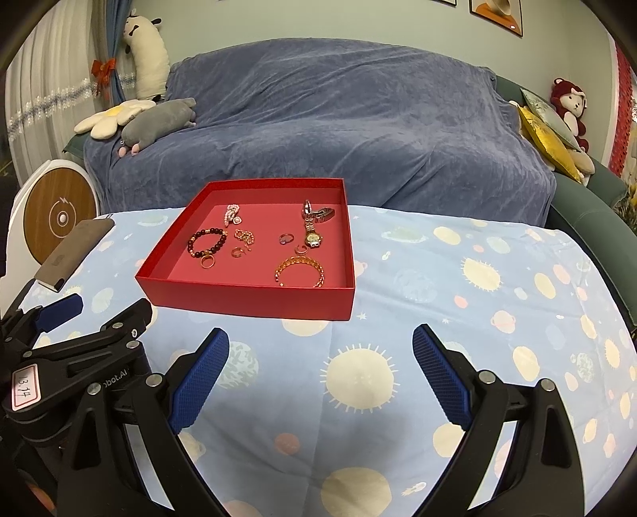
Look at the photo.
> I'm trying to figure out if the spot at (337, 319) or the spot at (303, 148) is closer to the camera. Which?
spot at (337, 319)
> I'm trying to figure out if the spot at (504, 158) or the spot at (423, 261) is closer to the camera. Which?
spot at (423, 261)
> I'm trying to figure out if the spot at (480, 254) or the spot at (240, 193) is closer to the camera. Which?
spot at (480, 254)
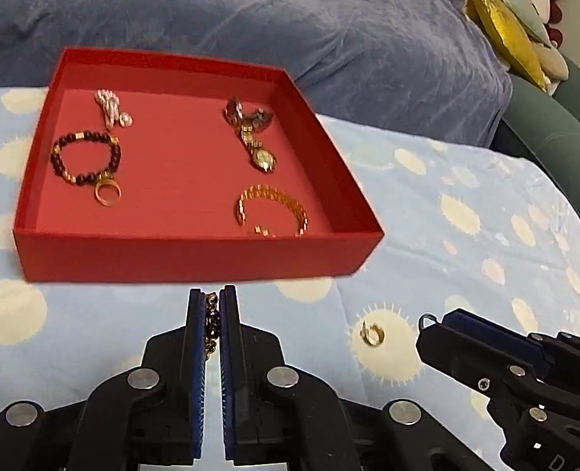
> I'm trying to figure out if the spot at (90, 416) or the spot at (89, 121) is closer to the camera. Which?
spot at (90, 416)
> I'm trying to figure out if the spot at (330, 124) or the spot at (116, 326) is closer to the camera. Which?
spot at (116, 326)
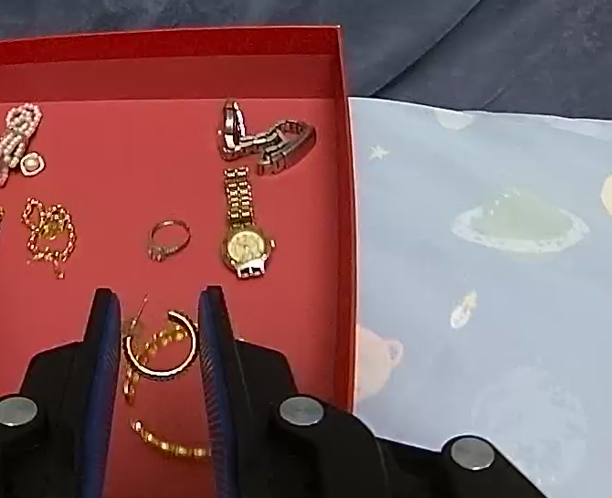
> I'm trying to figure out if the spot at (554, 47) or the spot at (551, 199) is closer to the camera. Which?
spot at (551, 199)
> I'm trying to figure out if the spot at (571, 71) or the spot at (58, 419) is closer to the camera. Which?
spot at (58, 419)
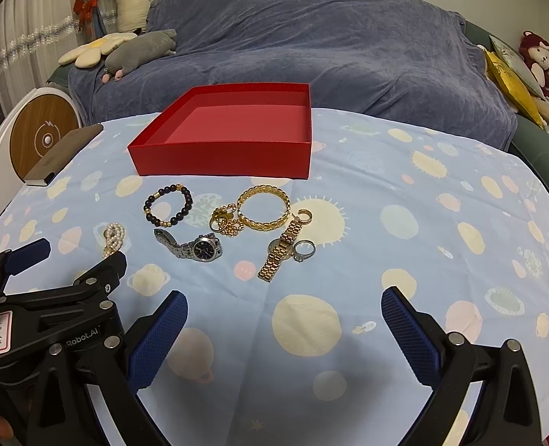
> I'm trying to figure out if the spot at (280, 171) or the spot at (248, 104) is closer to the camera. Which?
spot at (280, 171)
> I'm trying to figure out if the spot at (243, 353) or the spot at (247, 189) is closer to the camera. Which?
spot at (243, 353)
